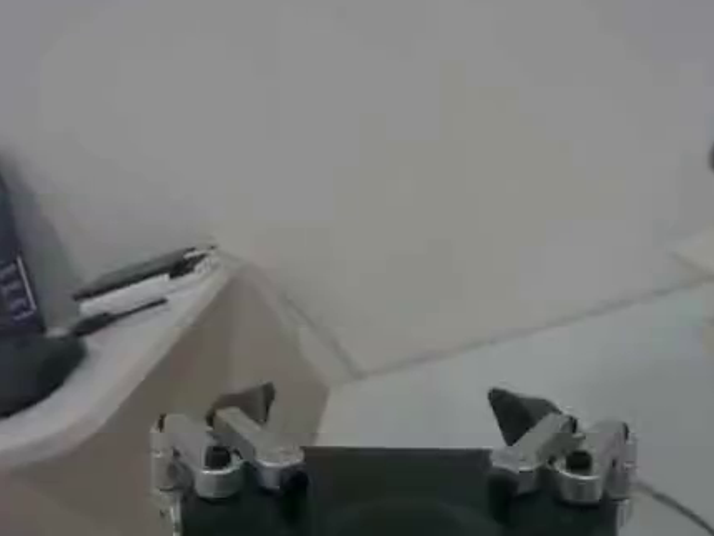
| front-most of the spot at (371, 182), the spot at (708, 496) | The spot at (708, 496). |
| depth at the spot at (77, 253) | 72.9 centimetres. |
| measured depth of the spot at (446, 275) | 66.7 centimetres. |
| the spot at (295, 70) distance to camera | 61.5 centimetres. |
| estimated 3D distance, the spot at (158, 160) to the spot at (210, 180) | 6.9 centimetres. |
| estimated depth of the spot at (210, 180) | 67.1 centimetres. |
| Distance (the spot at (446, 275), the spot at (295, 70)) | 29.7 centimetres. |
